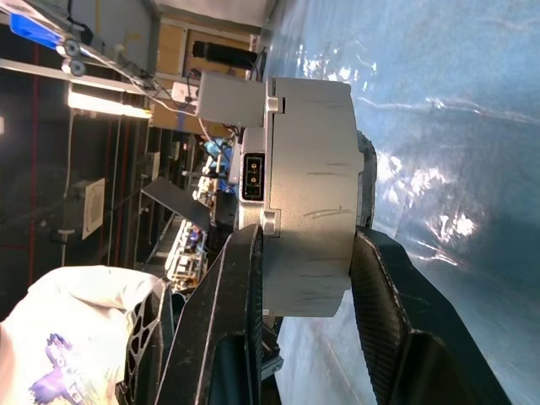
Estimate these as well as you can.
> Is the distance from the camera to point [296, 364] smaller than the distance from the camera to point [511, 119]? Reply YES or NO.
NO.
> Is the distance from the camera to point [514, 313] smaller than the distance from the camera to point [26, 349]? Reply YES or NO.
YES.
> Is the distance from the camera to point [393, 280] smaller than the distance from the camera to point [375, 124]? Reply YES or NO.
YES.
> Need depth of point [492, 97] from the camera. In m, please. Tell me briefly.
I'd estimate 0.124 meters.
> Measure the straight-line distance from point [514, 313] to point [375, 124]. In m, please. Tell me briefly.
It's about 0.142 meters.
